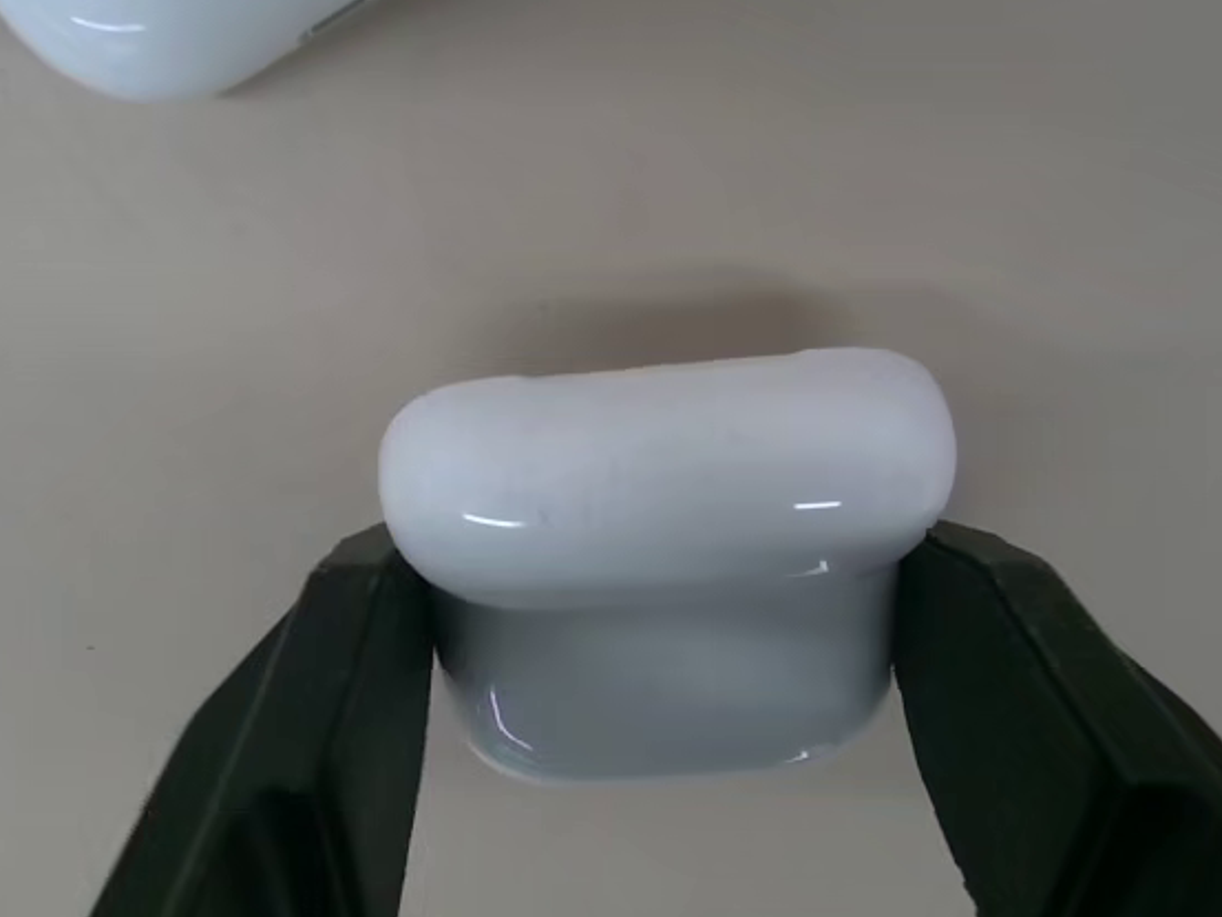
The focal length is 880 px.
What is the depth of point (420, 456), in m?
0.078
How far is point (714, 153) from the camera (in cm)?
8.8
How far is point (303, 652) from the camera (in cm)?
6.9
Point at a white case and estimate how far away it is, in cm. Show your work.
Location: (666, 549)
Edge pixels: (440, 590), (911, 548)
Apparent size = sqrt((911 - 440)**2 + (590 - 548)**2) = 473 px
Physical size ~ 4.4 cm
Depth = focal length * physical size / apparent size = 880 * 4.4 / 473 = 8.2 cm
